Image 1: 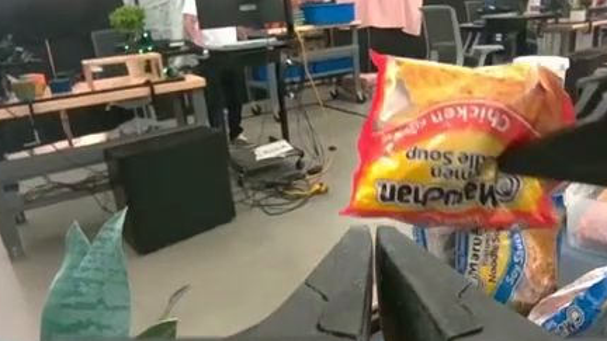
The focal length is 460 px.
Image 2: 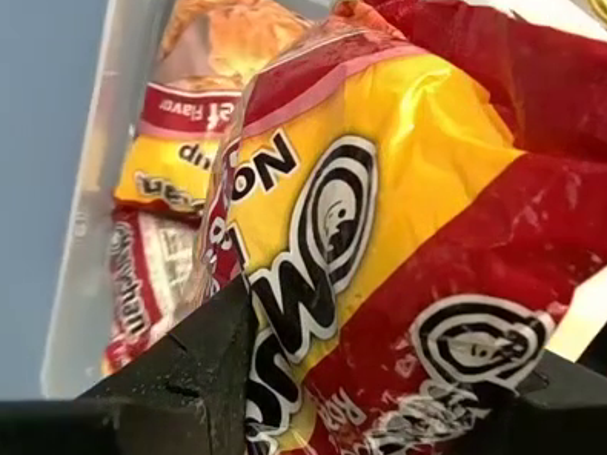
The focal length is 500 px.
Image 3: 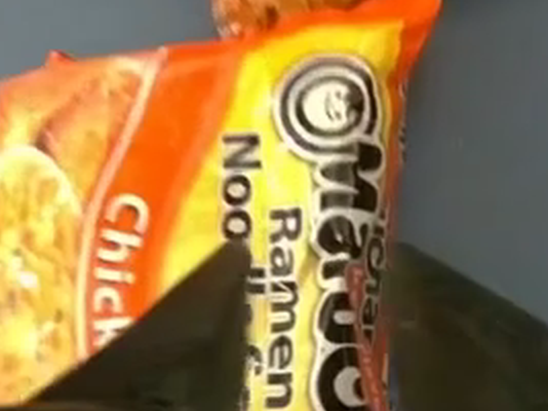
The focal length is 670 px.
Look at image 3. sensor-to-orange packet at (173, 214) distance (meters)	0.13
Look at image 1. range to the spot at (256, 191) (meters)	3.37
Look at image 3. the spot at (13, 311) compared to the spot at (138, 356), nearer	spot at (138, 356)
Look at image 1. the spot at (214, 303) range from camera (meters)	2.09
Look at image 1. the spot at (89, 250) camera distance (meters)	0.33
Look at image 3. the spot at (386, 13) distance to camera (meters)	0.14
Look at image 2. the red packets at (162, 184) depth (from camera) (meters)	0.21
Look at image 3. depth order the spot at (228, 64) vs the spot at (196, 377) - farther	spot at (228, 64)
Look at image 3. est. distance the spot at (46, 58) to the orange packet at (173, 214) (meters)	0.09
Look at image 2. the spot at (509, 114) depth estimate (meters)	0.07
